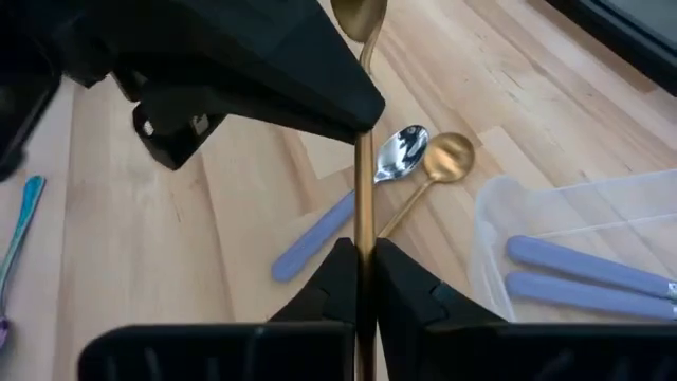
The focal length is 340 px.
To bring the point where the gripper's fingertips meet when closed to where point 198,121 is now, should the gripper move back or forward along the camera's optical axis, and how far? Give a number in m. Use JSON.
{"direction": "forward", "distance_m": 0.071}

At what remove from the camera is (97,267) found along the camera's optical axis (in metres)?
0.280

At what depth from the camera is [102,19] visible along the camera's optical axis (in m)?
0.090

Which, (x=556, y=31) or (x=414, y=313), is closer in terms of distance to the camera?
(x=414, y=313)

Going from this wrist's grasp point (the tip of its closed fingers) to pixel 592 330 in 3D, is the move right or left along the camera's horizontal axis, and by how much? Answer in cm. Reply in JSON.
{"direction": "right", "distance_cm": 1.6}

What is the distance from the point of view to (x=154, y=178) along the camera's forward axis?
0.318 meters

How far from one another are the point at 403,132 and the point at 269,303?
0.166m

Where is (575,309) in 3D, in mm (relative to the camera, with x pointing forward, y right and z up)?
(209, 147, -72)

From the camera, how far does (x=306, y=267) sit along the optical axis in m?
0.251

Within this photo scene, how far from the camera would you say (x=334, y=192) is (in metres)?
0.281

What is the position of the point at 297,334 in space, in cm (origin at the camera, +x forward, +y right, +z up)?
(3.4, -0.4, -1.4)

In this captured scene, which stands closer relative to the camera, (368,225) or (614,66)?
(368,225)

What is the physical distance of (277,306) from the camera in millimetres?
241

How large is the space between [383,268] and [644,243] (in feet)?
0.773

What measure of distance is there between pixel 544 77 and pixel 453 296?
31.5 cm

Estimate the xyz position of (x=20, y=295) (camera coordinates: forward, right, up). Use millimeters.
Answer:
(278, -258, -84)

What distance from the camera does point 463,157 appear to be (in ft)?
0.849

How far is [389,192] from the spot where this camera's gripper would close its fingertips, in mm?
168

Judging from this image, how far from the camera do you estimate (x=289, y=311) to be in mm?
62

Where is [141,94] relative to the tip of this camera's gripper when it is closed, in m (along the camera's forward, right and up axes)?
(0.009, -0.079, 0.053)

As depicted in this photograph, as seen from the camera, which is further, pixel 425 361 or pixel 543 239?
pixel 543 239

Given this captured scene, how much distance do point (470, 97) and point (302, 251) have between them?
20.2 cm

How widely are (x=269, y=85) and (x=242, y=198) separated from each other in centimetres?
21.0

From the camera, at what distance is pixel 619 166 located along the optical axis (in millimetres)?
253

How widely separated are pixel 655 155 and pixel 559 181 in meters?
0.074

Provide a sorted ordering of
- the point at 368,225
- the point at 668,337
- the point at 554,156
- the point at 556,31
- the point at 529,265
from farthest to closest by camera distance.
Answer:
the point at 556,31, the point at 554,156, the point at 529,265, the point at 368,225, the point at 668,337

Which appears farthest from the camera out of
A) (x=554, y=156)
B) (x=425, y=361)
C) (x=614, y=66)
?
(x=614, y=66)
